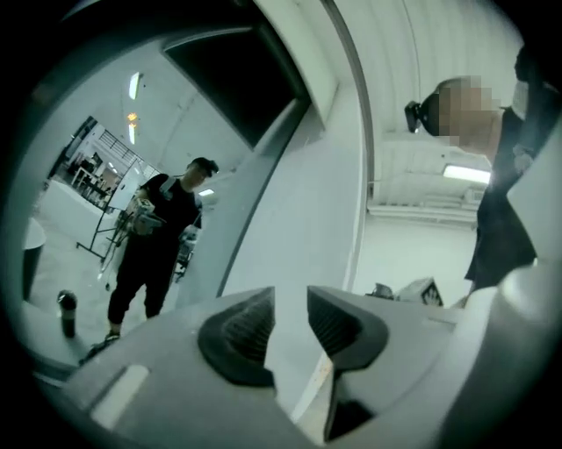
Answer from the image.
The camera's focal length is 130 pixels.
The surface at column 289, row 147 sits 2 feet from the camera.
The surface at column 402, row 181 sits 5 feet from the camera.
The surface at column 190, row 144 sits 7 feet from the camera.
The surface at column 337, row 105 sits 2 feet from the camera.
